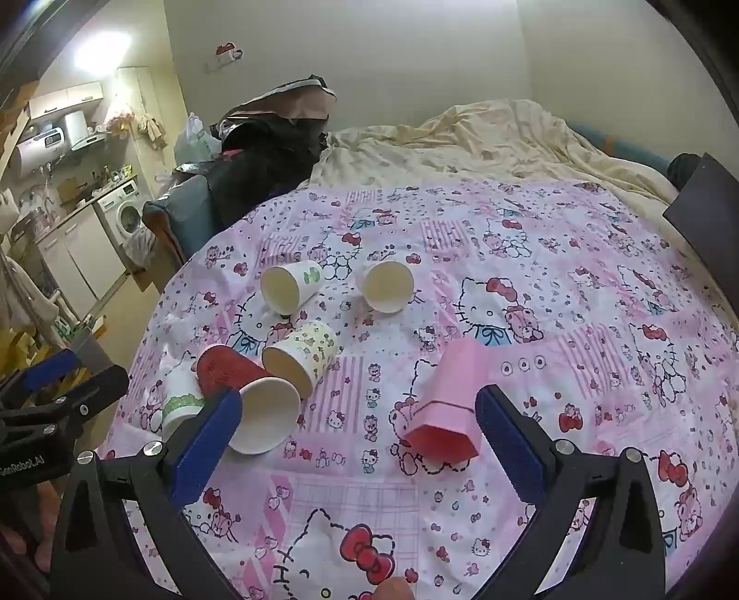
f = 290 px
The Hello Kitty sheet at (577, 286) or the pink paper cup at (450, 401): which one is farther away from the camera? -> the Hello Kitty sheet
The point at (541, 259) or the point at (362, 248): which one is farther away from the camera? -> the point at (362, 248)
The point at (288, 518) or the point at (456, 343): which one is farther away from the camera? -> the point at (456, 343)
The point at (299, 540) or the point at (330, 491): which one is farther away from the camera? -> the point at (330, 491)
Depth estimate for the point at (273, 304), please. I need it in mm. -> 402 mm
